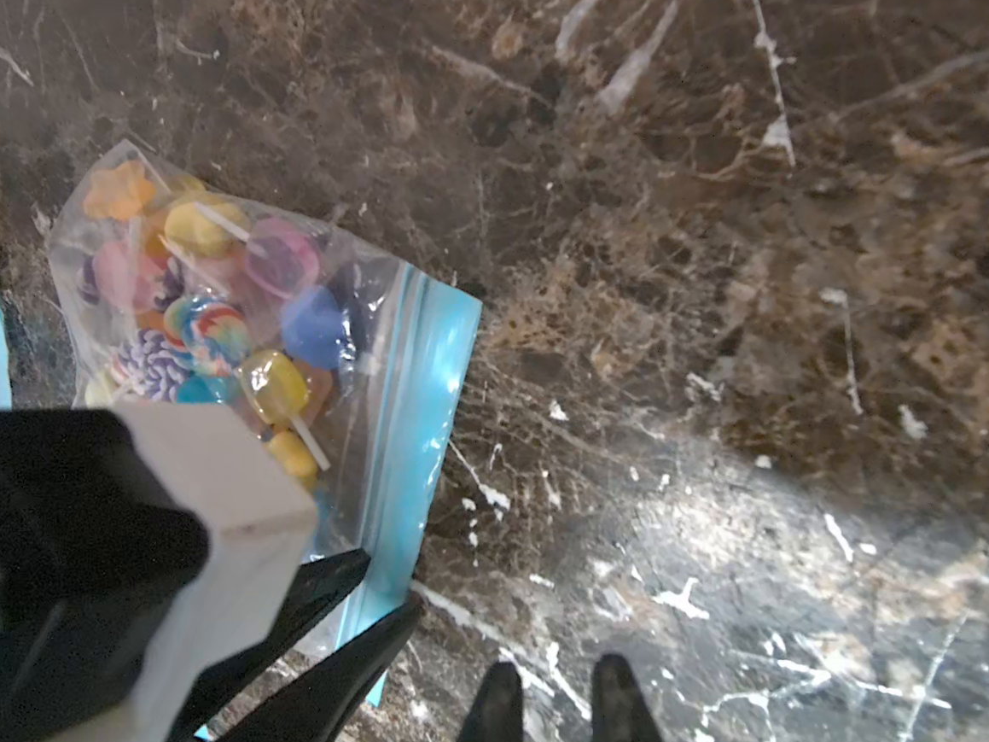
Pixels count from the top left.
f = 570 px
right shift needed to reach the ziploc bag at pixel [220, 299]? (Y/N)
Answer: N
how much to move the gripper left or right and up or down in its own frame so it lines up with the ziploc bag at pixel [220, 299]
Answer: 10.6cm to the left; 2.4cm up
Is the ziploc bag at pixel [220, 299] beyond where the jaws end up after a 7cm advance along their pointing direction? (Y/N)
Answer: Y
